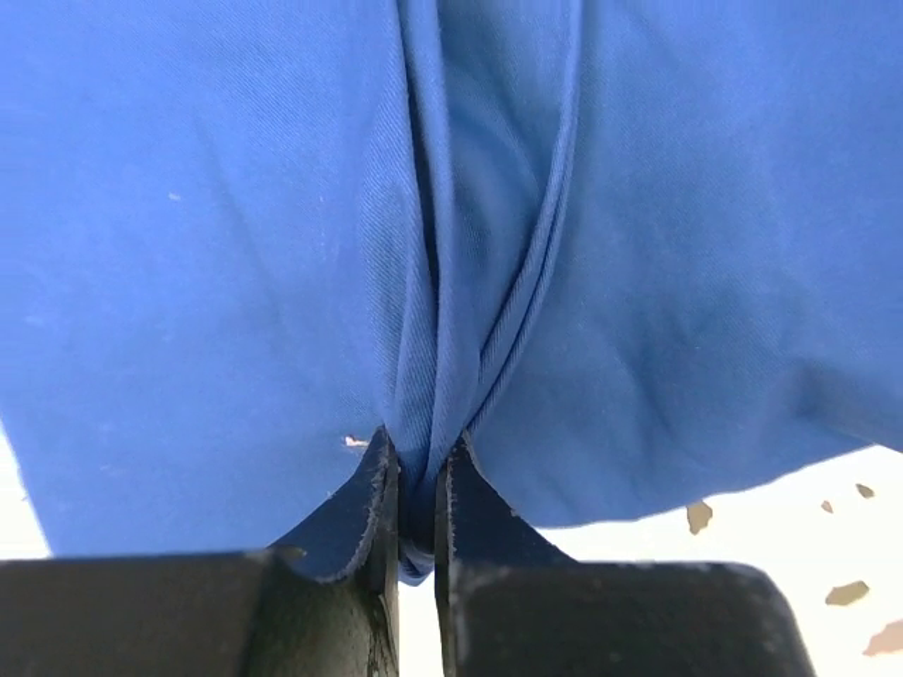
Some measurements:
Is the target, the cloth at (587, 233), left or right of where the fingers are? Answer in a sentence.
With respect to the fingers, the cloth is located on the right.
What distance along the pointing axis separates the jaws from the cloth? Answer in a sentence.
The remaining forward travel before the fingers are even with the cloth is 44mm.
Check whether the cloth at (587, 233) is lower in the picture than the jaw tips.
No.
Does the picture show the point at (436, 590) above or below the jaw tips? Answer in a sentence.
In the picture, the point at (436, 590) is below the jaw tips.
